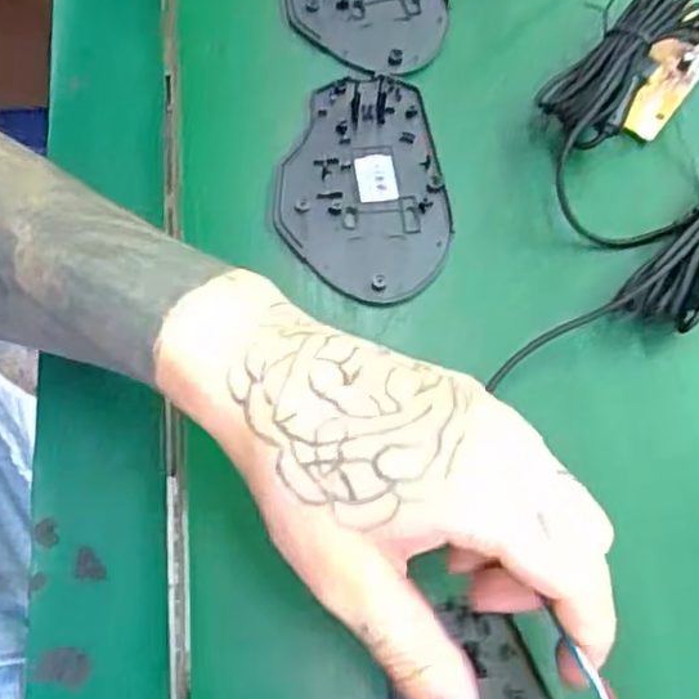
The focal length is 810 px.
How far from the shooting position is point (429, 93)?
38.2cm

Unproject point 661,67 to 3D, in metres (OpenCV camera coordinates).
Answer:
(0.147, -0.133, 0.392)

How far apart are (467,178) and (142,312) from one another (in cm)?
17.9

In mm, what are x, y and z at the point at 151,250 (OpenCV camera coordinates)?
(-62, -31, 253)

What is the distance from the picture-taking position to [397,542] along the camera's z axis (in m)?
0.228

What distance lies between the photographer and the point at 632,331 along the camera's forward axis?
33.9 centimetres

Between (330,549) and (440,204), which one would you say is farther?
(440,204)

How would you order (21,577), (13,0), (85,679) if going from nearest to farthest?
(85,679), (21,577), (13,0)

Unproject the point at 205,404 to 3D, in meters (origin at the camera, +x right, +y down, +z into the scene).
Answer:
(-0.042, 0.016, 0.233)

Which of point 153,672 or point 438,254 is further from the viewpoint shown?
point 438,254

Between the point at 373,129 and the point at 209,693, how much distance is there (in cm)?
25.3

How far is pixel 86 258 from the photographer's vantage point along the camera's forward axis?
245mm

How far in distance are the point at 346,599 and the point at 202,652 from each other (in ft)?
0.417

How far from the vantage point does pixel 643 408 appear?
34.3 centimetres

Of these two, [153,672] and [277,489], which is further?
[153,672]

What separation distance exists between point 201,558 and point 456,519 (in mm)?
145

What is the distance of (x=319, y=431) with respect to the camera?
0.224m

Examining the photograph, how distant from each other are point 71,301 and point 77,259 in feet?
0.043

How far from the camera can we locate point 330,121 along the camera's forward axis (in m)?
0.368

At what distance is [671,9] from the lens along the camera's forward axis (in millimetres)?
375

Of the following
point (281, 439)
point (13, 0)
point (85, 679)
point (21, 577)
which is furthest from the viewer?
point (13, 0)

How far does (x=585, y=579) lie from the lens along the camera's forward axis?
0.733 feet
